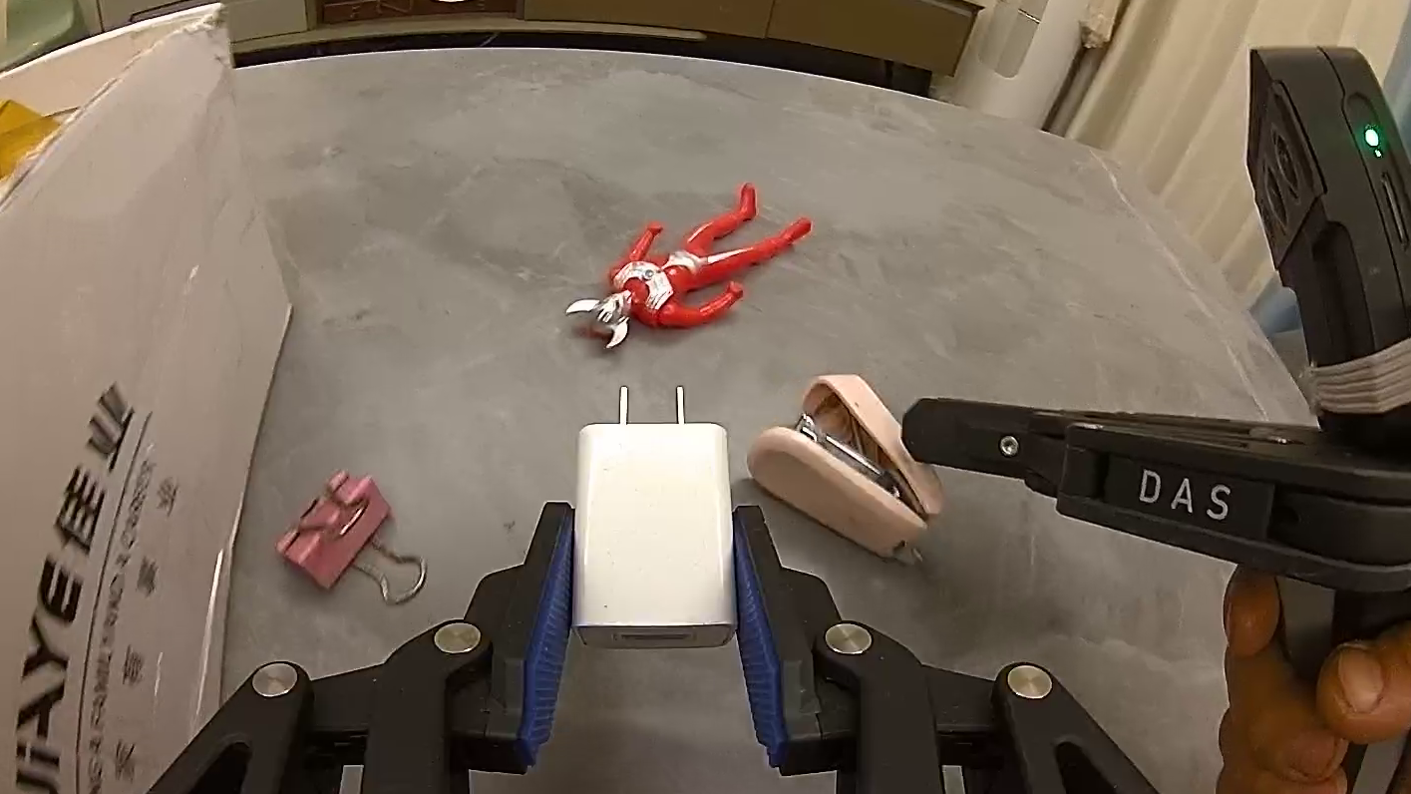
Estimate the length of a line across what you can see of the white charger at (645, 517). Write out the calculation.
True size ≈ 3.0 cm
Endpoints: (574, 517), (732, 517)
Size in pixels = 732 - 574 = 158 px
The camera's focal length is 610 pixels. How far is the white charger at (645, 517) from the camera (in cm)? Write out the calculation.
Depth = focal length * true size / size in pixels = 610 * 3.0 / 158 = 11.6 cm
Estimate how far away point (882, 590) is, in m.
0.17
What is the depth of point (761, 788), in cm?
12.8
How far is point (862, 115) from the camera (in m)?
0.40
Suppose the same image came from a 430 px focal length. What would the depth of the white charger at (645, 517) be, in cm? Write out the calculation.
Depth = focal length * true size / size in pixels = 430 * 3.0 / 158 = 8.2 cm
